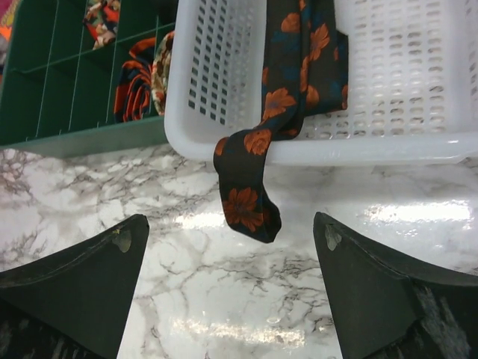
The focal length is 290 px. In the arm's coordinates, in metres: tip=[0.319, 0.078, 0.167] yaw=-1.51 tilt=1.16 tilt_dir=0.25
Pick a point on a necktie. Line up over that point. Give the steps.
Necktie: pixel (306, 52)
Spot straight below the gripper: (277, 232)
Offset right in the image ≈ 0.030 m
Offset up in the image ≈ 0.169 m
Image right, in the arm's axes = (cos(yaw), sin(yaw)) = (cos(-1.51), sin(-1.51)) = (0.061, -0.998)
Image up, in the arm's axes = (-sin(yaw), cos(yaw)) = (0.998, 0.061)
Move = offset right × image right + offset up × image up = 0.030 × (0.061, -0.998) + 0.169 × (0.998, 0.061) = (0.170, -0.020) m
Goal = tip + move = (0.319, 0.078) + (0.170, -0.020) = (0.489, 0.058) m
Distance to move = √(0.170² + (-0.020)²) = 0.171 m
Lined up to begin with (within 0.02 m)? 0.171 ≥ 0.02, so no
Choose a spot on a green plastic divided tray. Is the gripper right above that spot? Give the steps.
Green plastic divided tray: pixel (58, 85)
Spot straight below the gripper: (277, 232)
Offset right in the image ≈ -0.294 m
Offset up in the image ≈ 0.205 m
Image right, in the arm's axes = (cos(yaw), sin(yaw)) = (cos(-1.51), sin(-1.51)) = (0.061, -0.998)
Image up, in the arm's axes = (-sin(yaw), cos(yaw)) = (0.998, 0.061)
Move = offset right × image right + offset up × image up = -0.294 × (0.061, -0.998) + 0.205 × (0.998, 0.061) = (0.187, 0.306) m
Goal = tip + move = (0.319, 0.078) + (0.187, 0.306) = (0.506, 0.384) m
Distance to move = √(0.187² + 0.306²) = 0.359 m
Lined up (within 0.02 m)? 0.359 ≥ 0.02, so no
